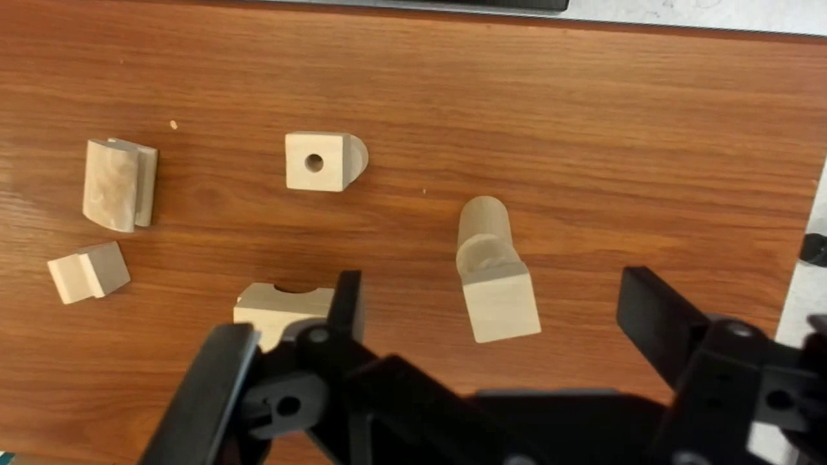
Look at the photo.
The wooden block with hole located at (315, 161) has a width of 1.2 inches.
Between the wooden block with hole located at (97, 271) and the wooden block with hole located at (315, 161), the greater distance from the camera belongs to the wooden block with hole located at (97, 271).
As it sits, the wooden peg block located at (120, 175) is 1.2 inches tall.
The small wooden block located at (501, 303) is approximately 1.2 inches in width.
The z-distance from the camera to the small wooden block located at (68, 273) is 12.2 inches.
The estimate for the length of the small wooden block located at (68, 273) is 1.2 inches.
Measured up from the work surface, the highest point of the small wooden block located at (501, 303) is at 4.3 inches.
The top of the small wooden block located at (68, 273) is 1.2 inches above the work surface.
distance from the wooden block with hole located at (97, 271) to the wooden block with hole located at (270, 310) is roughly 4.9 inches
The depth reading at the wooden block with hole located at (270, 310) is 11.4 inches.
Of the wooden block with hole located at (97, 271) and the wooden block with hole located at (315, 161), the wooden block with hole located at (315, 161) is taller.
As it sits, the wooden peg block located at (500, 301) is 4.3 inches tall.
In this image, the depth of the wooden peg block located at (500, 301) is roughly 8.3 inches.
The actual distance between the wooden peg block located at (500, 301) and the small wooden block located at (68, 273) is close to 11.1 inches.
